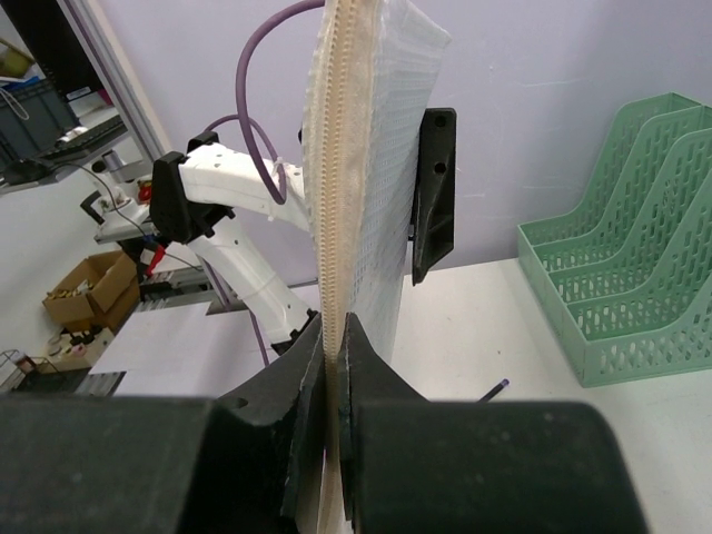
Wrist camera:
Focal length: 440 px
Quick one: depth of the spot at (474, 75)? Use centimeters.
The spot at (474, 75) sits about 72.5 cm away.
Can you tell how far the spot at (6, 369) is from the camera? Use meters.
Roughly 2.290 m.
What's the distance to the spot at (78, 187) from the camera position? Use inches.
112.1 in.
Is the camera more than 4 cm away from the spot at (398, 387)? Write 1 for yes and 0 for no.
1
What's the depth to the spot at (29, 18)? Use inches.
About 35.3 in.
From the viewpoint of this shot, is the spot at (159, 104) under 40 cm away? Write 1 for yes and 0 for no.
0
